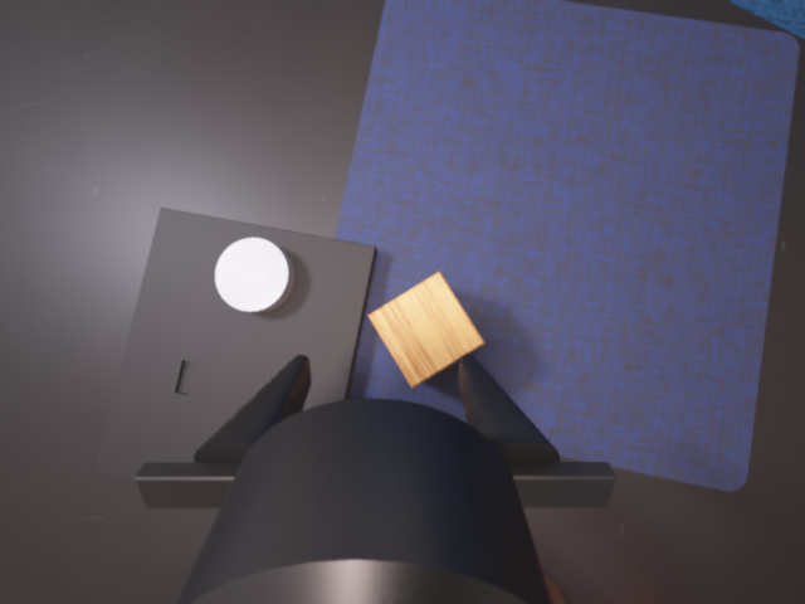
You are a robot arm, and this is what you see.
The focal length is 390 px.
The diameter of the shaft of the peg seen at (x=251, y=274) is 5 cm.
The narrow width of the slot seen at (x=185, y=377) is 1 cm.
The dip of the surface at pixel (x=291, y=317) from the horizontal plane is 0°.
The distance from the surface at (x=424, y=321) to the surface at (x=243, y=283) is 13 cm.
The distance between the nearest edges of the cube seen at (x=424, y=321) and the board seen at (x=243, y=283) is 1 cm.
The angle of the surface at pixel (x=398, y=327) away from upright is 90°.
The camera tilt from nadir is 6°.
